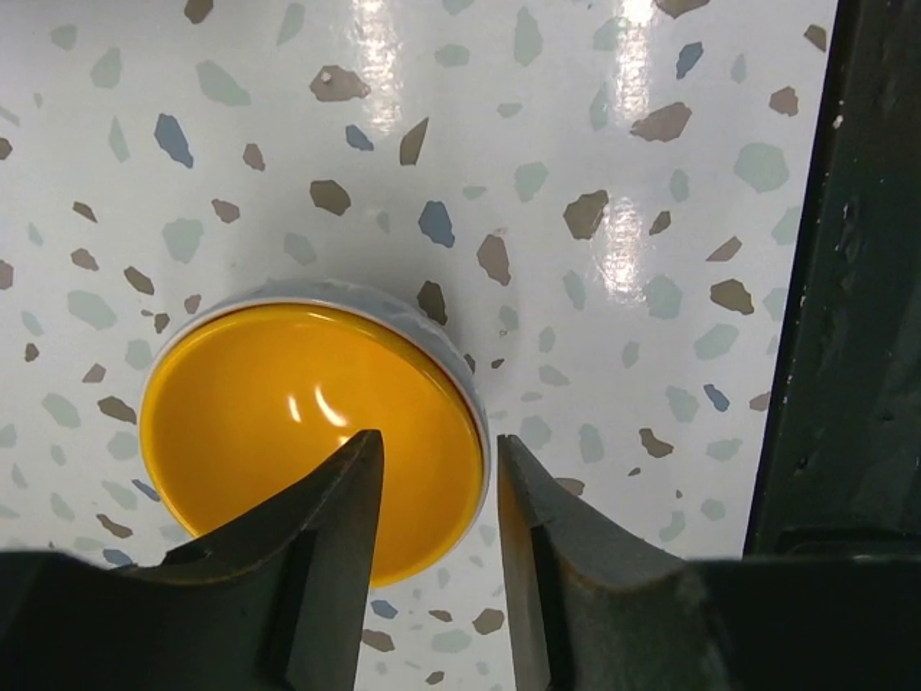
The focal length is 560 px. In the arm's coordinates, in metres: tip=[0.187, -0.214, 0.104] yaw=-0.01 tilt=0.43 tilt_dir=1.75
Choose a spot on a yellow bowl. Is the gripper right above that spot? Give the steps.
Yellow bowl: pixel (264, 389)
Spot straight below the gripper: (449, 396)
Offset right in the picture: about -0.072 m
Offset up in the picture: about -0.017 m
Picture right, in the arm's axes = (cos(yaw), sin(yaw)) = (cos(-0.01), sin(-0.01)) = (1.000, -0.010)
Picture up, in the arm's axes = (-sin(yaw), cos(yaw)) = (0.010, 1.000)
Move = offset right * picture right + offset up * picture up = -0.072 * (1.000, -0.010) + (-0.017) * (0.010, 1.000) = (-0.072, -0.016) m
Goal = tip + move = (0.187, -0.214) + (-0.072, -0.016) = (0.115, -0.230) m
Length of the move = sqrt((-0.072)^2 + (-0.016)^2) = 0.074 m
Lined up (within 0.02 m)? 0.074 >= 0.02, so no
